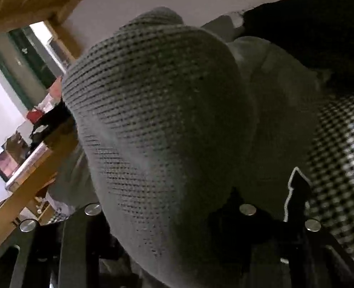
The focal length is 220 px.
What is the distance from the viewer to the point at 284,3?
324 millimetres

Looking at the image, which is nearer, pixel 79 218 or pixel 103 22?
pixel 79 218

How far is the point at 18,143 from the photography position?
141.0cm

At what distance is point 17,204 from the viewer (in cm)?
63.1

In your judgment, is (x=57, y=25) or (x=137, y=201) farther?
(x=57, y=25)

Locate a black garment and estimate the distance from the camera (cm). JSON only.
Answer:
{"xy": [350, 43], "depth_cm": 25.3}

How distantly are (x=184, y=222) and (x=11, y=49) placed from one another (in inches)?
87.91

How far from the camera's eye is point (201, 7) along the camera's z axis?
0.933 meters

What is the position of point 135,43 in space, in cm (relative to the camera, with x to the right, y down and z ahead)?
(-1.2, -2.9, 6.0)

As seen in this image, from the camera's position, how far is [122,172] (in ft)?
0.252

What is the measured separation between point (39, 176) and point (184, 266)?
2.865ft

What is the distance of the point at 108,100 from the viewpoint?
0.065 metres

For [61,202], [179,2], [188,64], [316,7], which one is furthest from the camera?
[179,2]

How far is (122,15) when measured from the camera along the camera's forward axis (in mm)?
1029

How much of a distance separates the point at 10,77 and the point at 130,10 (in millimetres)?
1534

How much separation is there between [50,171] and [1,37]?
1.676 m

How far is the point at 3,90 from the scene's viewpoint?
1.695m

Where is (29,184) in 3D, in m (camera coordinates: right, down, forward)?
(-0.556, 0.175, 0.706)
